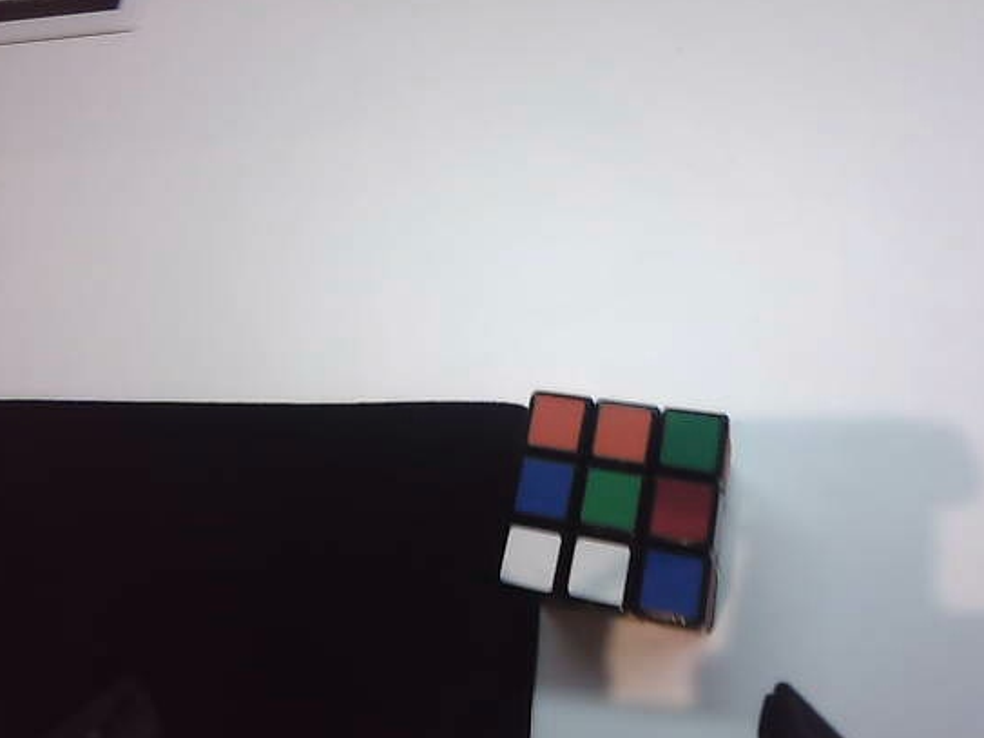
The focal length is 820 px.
In this image, the depth of the cube is roughly 22.7 centimetres.
The estimated width of the cube is 5.6 centimetres.
